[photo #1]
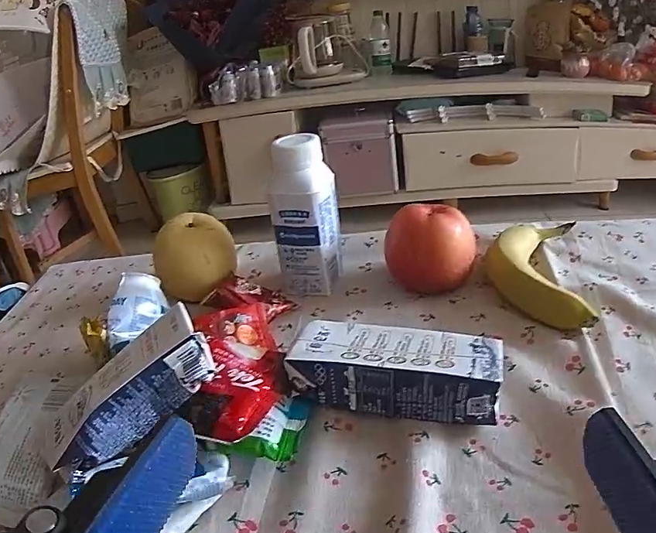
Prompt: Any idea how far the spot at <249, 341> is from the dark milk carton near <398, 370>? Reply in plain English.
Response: I'd say 0.133m.

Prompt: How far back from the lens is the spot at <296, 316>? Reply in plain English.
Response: Maybe 0.398m.

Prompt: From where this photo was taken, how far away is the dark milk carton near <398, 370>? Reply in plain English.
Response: 0.266m or so.

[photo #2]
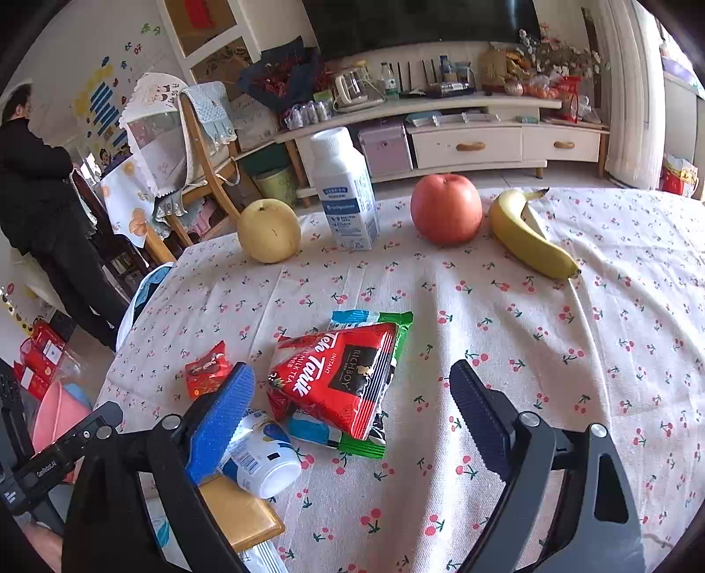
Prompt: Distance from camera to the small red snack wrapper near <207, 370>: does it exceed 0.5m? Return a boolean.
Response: false

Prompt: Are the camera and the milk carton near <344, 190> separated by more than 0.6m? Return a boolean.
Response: false

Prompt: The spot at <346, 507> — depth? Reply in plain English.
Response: Its depth is about 0.134m.

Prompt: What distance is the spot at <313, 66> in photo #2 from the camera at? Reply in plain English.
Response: That's 0.982m.

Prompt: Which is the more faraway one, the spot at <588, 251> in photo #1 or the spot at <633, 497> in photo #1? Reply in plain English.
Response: The more distant is the spot at <588, 251> in photo #1.

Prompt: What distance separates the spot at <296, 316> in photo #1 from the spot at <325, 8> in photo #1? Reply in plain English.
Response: That's roughly 1.382m.

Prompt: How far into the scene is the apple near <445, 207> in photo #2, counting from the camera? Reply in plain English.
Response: 0.241m from the camera.

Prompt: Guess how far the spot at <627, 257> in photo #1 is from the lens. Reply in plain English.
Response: Around 0.391m.

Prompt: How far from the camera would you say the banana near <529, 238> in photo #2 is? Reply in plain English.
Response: The camera is 0.211m from the banana near <529, 238> in photo #2.

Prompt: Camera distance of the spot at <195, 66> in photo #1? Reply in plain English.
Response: Somewhere near 1.444m.

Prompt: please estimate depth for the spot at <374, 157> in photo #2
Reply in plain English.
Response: It's roughly 1.151m from the lens.

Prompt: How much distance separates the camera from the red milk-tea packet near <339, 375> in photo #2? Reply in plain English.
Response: 0.170m or so.

